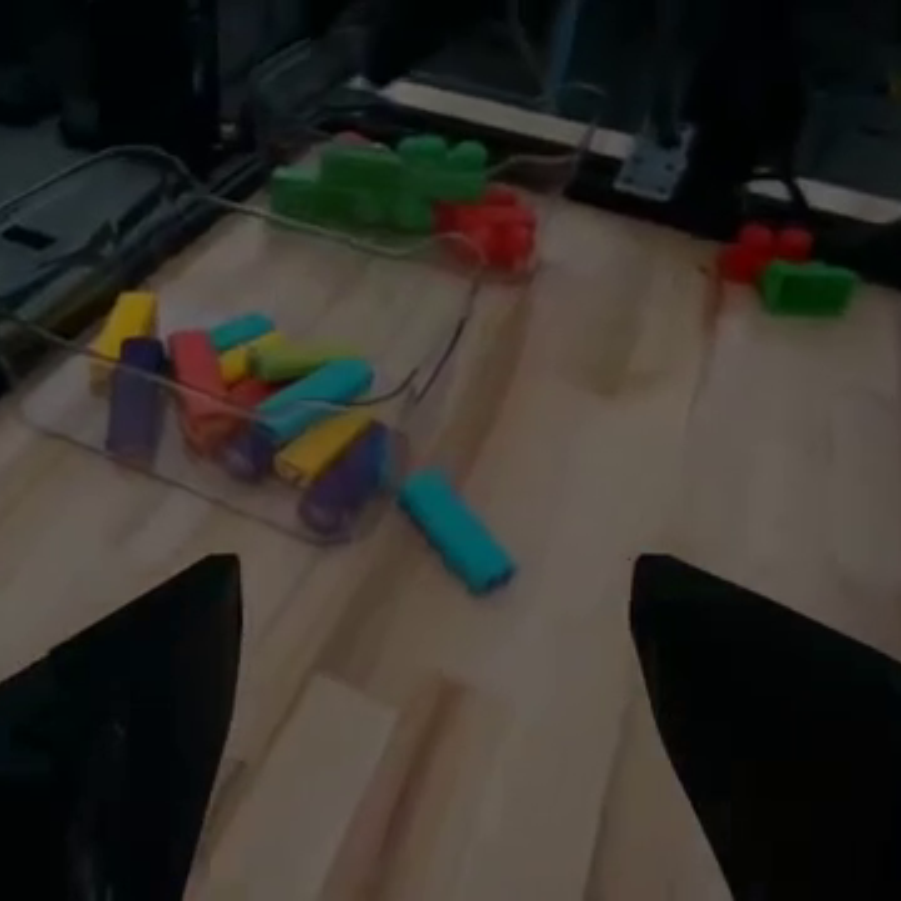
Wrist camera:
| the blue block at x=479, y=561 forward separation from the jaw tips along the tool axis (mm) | 269 |
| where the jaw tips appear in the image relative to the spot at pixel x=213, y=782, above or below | above |
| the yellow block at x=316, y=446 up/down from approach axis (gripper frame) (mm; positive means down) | 92 |
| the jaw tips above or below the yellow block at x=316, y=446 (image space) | below |
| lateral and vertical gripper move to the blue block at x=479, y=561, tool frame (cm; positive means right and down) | (4.1, 13.3) |
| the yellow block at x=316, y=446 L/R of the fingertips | left |
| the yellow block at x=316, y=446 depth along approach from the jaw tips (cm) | 32.8 |
